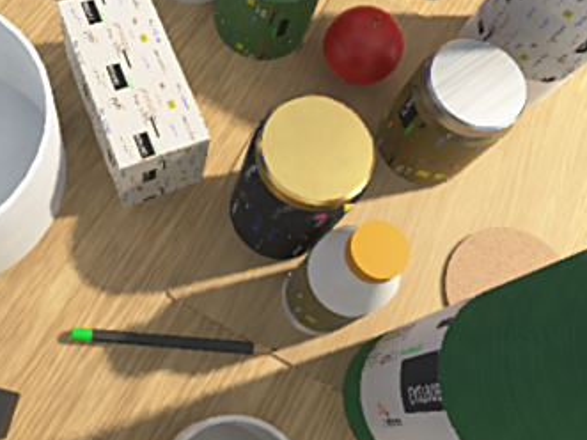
> how far away is the spot at (474,114) from the camera in this shot
I need it in centimetres. Leave out the unit.
41.8
> how far away is the spot at (9,128) from the camera in this shot
I need it in centimetres. Leave out the unit.
45.4
> I need to know if the spot at (126,82) is closer than 20 centimeters to the camera.
no
